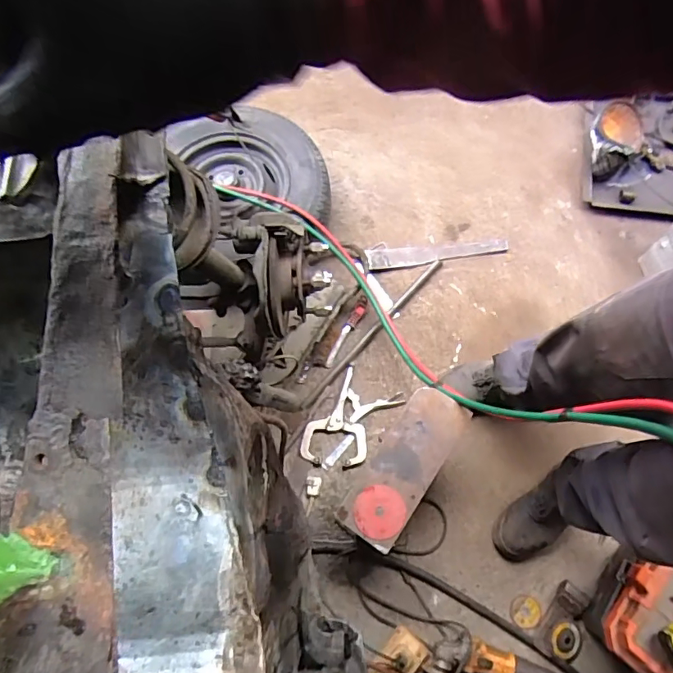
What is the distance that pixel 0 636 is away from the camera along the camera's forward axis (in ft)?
0.635

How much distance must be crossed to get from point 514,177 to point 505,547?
1.113 m

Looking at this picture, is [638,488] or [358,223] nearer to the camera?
[638,488]

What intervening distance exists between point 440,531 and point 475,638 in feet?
0.762

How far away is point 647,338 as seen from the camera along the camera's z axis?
595mm

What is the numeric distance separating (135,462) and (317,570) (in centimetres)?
93.5

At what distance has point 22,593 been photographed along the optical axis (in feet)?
0.676

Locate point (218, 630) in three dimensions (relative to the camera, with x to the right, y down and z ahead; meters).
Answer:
(-0.072, 0.181, 0.308)

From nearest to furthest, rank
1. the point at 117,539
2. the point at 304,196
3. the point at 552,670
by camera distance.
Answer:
the point at 117,539 → the point at 552,670 → the point at 304,196

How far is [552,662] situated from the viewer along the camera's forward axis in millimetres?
1069

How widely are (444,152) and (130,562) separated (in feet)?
4.984

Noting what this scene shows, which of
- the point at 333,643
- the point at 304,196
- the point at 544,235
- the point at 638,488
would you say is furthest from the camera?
the point at 544,235

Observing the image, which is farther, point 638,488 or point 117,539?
point 638,488

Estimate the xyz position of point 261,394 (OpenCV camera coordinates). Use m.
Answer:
(-0.077, 0.060, 0.519)

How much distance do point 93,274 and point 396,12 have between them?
0.633ft

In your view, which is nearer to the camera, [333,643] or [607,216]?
[333,643]

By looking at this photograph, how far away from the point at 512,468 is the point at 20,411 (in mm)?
1126

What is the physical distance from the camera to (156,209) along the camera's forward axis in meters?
0.323

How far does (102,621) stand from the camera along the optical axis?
0.679ft

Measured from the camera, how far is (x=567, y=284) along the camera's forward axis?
1.407 m

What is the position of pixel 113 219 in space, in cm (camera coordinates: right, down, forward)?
(-11.9, -6.3, 27.4)

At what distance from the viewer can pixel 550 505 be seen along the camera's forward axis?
1.080 m

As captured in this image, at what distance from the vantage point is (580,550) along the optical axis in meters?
1.153
